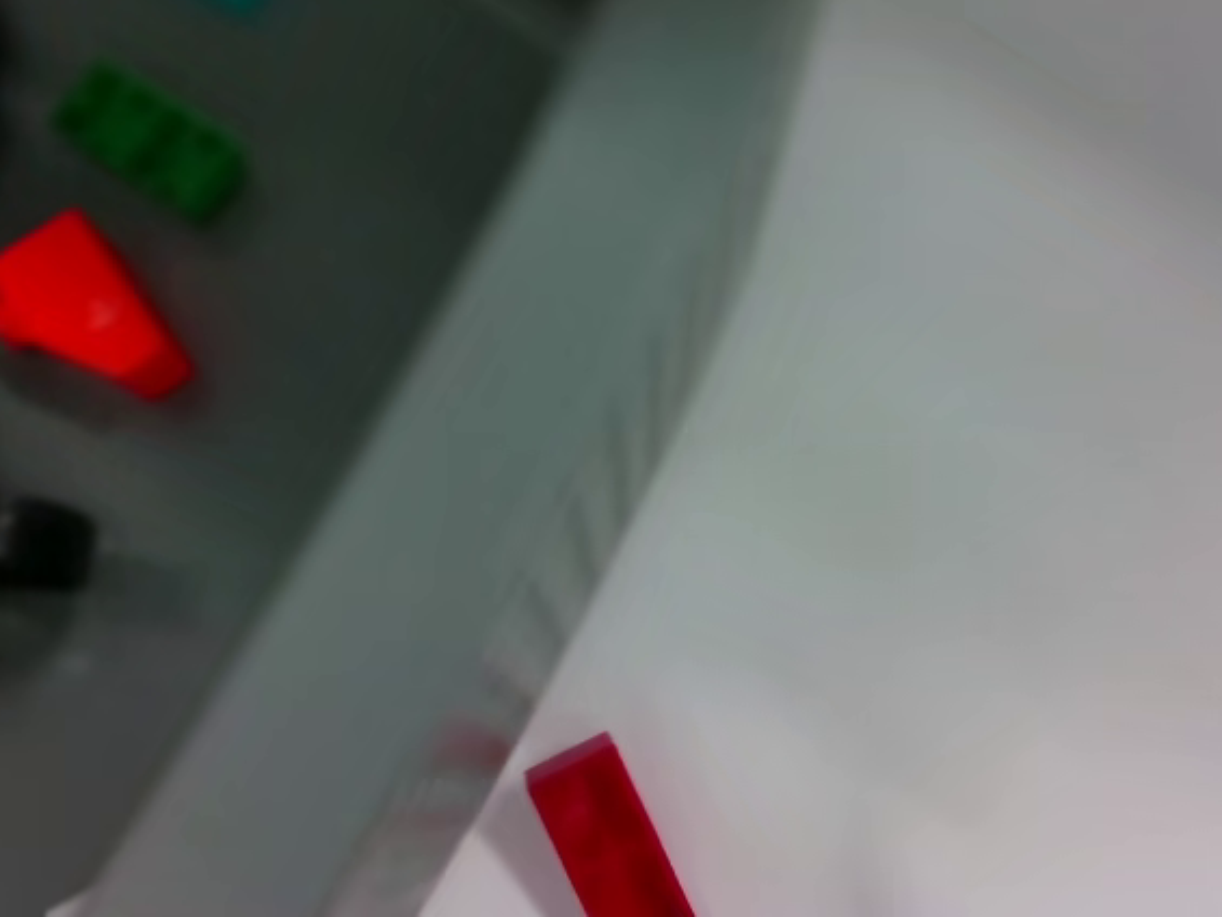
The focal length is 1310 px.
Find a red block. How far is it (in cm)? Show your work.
Pixel: (585, 796)
Edge pixels: (562, 864), (650, 823)
Size in pixels = sqrt((650 - 562)**2 + (864 - 823)**2) = 97 px
True size ~ 1.5 cm
Depth = focal length * true size / size in pixels = 1310 * 1.5 / 97 = 20.3 cm
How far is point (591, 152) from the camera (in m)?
0.072
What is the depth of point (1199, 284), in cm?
22.8
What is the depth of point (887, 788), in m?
0.211
